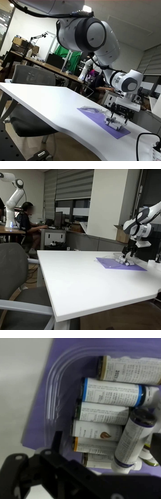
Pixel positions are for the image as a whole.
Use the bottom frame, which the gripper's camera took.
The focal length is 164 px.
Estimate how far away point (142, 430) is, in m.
0.15
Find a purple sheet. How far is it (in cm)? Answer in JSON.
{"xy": [34, 436], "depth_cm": 23.2}
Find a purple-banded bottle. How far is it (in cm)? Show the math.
Location: (132, 440)
Opposite edges: (121, 436), (143, 445)
Span in the image = √((143 − 121)² + (445 − 436)²) = 24 px
Physical span ≈ 2.3 cm
Depth = focal length × physical span / span in the image = 164 × 2.3 / 24 = 15.7 cm
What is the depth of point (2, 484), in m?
0.09
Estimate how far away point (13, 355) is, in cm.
17.3
